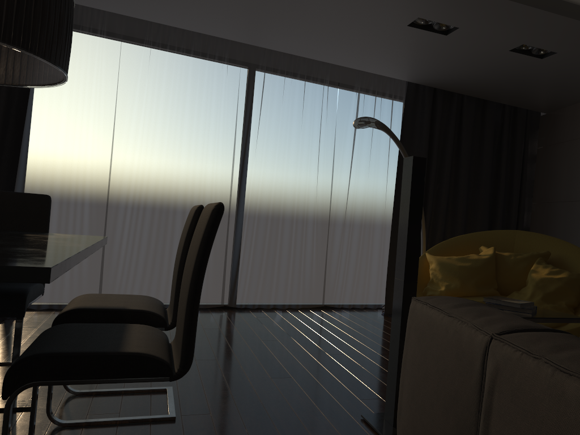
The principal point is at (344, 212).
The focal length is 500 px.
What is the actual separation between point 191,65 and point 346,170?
1.91 meters

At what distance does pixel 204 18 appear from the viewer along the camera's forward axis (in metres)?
4.02

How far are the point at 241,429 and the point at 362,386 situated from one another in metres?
0.91

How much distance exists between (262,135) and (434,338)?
379 cm

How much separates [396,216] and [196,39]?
269 centimetres

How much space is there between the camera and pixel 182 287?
5.82 feet

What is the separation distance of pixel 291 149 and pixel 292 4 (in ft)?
6.03

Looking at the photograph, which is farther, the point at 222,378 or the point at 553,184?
the point at 553,184

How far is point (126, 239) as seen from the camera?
4550 millimetres

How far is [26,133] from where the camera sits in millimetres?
4170

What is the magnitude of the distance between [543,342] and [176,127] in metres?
4.20

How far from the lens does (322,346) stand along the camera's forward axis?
12.3 ft

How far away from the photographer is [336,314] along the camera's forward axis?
16.9 ft

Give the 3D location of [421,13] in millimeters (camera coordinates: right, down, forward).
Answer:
(555, -1445, 3613)

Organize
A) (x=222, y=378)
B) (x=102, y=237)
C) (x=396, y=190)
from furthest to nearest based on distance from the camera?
1. (x=396, y=190)
2. (x=222, y=378)
3. (x=102, y=237)

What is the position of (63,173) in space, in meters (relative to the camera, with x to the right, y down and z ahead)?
(-2.45, -0.34, 4.34)

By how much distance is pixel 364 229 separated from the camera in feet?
18.6

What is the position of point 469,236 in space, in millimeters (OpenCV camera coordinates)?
(1119, 215, 4482)

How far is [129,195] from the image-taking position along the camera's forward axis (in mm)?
4503

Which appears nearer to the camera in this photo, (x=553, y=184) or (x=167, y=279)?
(x=167, y=279)

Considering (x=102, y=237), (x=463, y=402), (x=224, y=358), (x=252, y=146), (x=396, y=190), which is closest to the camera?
(x=463, y=402)

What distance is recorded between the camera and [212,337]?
378 cm

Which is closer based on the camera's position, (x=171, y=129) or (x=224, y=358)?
(x=224, y=358)
